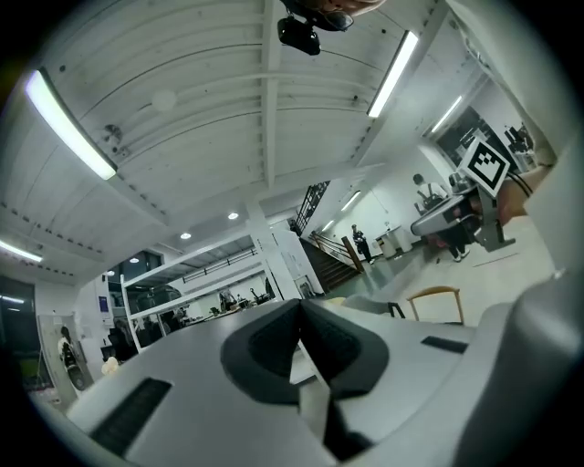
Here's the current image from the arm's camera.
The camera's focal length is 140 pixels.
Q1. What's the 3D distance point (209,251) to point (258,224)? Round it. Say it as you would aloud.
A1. eighty-two centimetres

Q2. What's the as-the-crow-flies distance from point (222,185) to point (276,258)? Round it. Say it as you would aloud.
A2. one hundred forty-six centimetres

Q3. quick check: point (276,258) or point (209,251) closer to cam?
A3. point (209,251)

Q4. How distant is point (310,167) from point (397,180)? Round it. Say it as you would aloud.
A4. two hundred sixty-seven centimetres

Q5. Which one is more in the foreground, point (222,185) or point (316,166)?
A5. point (222,185)

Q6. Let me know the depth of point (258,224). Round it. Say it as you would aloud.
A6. two hundred five centimetres

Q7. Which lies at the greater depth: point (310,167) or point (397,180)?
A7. point (397,180)

